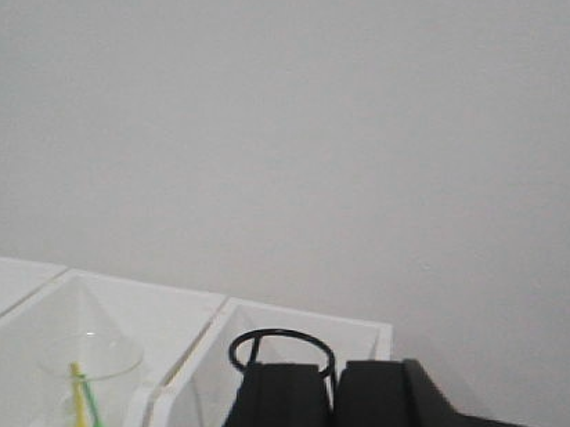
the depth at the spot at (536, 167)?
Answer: approximately 0.611 m
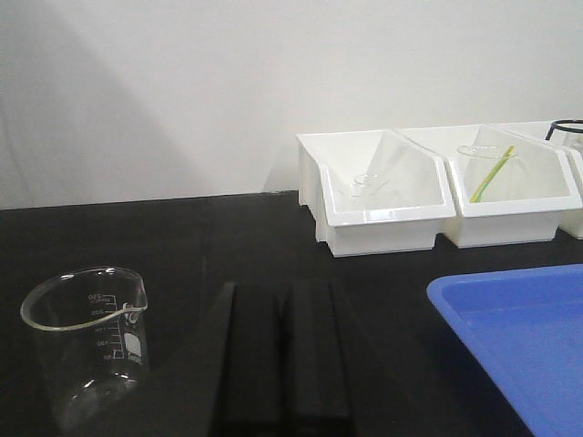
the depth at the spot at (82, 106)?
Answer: approximately 0.709 m
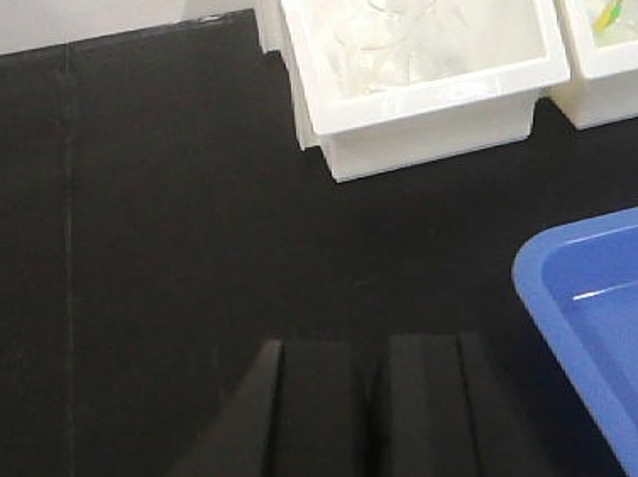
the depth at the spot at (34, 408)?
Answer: approximately 0.412 m
